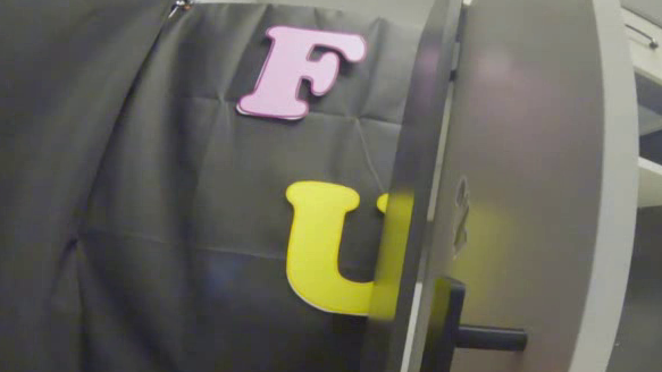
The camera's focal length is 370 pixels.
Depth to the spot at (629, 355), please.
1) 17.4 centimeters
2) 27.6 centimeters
2
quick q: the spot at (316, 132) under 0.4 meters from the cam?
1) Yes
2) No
2
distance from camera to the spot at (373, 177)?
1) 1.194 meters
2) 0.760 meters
2
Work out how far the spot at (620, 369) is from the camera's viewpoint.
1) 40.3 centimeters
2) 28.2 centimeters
2
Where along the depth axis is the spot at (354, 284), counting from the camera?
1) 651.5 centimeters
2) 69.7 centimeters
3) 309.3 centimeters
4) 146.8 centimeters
2
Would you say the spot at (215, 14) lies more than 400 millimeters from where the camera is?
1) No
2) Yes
2
